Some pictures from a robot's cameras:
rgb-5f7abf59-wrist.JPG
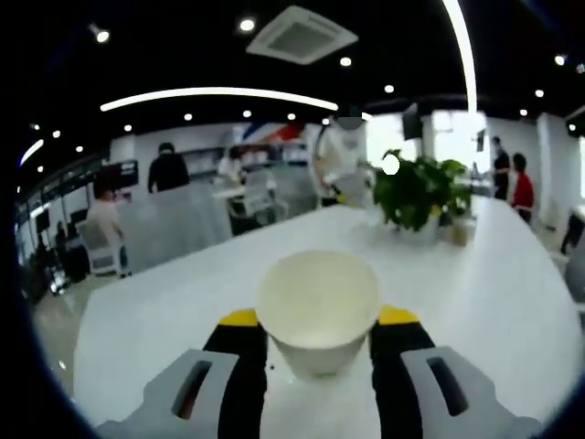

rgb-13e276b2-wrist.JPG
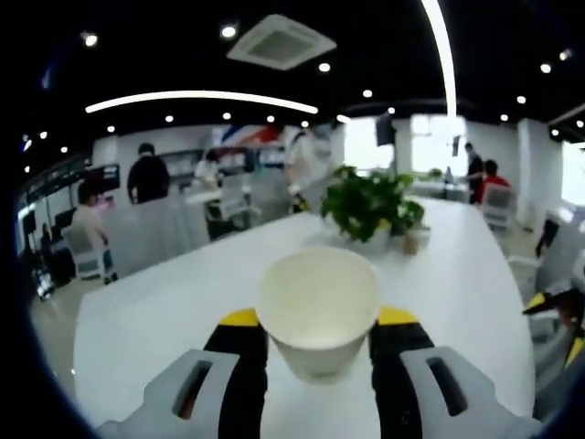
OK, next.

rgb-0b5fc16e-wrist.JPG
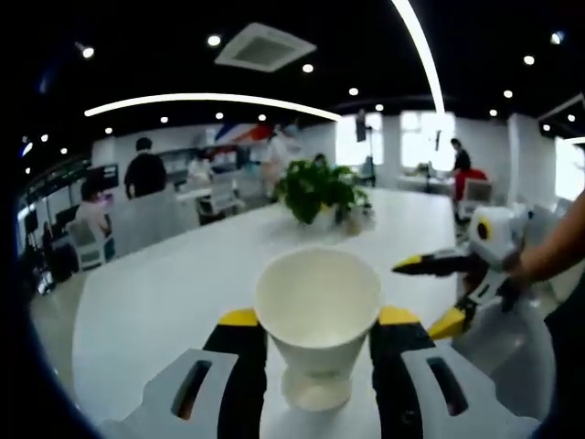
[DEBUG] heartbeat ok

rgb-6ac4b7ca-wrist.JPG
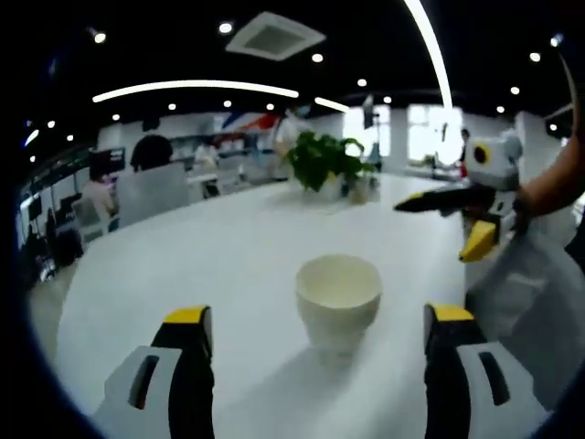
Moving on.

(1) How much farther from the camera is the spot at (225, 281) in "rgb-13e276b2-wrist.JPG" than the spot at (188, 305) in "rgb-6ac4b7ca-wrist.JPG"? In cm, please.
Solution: 28.1 centimeters
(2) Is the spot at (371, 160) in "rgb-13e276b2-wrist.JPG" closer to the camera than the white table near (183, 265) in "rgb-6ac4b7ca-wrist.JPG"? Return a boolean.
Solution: false
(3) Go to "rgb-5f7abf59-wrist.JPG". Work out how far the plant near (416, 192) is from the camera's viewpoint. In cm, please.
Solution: around 48.6 centimeters
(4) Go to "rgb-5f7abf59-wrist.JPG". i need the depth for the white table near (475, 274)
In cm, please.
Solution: around 35.6 centimeters
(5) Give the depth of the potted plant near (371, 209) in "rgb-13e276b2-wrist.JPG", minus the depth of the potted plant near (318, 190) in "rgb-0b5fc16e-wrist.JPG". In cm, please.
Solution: -14.4 centimeters
